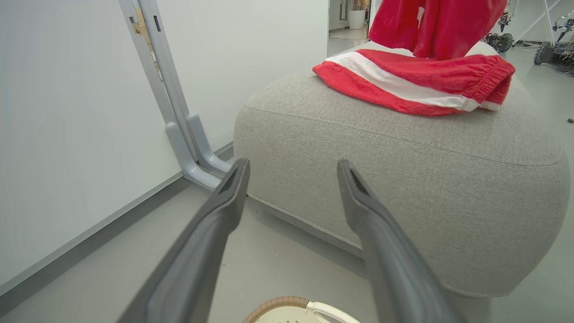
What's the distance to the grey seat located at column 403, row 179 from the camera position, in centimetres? 29cm
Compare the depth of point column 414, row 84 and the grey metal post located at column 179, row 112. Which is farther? the grey metal post located at column 179, row 112
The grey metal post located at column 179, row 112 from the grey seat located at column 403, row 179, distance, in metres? 0.60m
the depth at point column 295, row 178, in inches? 16in
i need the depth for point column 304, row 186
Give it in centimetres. 39cm
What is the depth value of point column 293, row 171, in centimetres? 39cm
